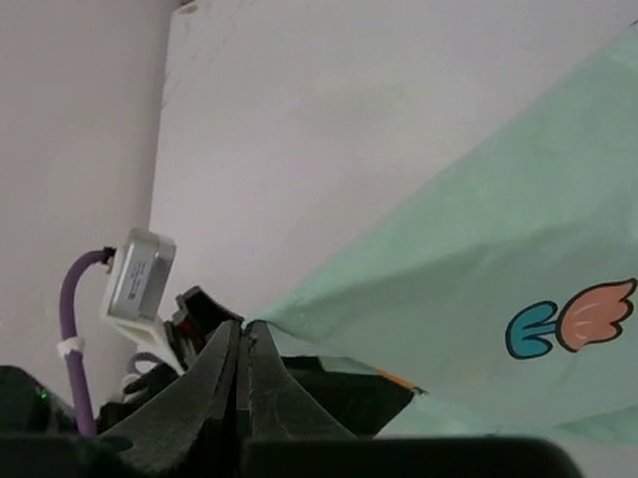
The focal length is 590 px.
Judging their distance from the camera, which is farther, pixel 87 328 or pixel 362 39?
pixel 87 328

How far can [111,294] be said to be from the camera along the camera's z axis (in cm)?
27.1

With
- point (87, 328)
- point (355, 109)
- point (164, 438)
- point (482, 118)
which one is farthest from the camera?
point (87, 328)

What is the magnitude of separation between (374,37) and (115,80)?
403 mm

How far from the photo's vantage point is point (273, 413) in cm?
8.4

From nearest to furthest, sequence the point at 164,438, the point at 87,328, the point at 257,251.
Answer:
the point at 164,438, the point at 257,251, the point at 87,328

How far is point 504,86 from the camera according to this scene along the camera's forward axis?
0.39 metres

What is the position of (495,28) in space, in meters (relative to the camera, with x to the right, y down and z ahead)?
(0.114, -0.137, 0.396)

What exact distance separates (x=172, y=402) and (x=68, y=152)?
700mm

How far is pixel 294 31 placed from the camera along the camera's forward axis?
0.56 metres

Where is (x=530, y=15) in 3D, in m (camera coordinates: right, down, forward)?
(0.131, -0.139, 0.378)

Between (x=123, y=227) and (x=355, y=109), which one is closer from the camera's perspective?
(x=355, y=109)

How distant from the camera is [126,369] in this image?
78.9 centimetres

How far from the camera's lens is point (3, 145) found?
663 millimetres

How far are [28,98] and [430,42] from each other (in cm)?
49.2

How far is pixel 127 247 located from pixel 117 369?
57.0 cm

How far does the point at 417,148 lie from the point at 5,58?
0.51 m

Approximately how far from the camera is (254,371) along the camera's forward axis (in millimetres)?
104

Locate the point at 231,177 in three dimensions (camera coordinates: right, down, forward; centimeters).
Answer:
(-9.6, -6.6, 63.0)

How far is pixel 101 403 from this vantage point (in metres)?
0.77

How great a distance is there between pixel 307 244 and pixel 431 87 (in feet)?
0.56

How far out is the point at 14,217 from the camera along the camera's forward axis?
0.68m

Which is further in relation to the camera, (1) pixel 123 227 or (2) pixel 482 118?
(1) pixel 123 227
